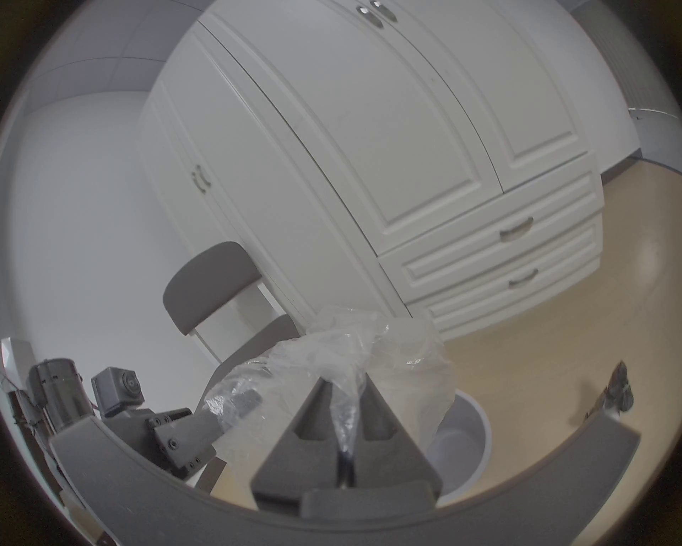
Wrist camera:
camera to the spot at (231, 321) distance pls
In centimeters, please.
100.2cm
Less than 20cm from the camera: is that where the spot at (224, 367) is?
No
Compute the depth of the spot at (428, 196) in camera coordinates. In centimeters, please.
42.6cm
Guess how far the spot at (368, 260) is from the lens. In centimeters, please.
55.5cm
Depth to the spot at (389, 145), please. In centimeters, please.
39.3cm
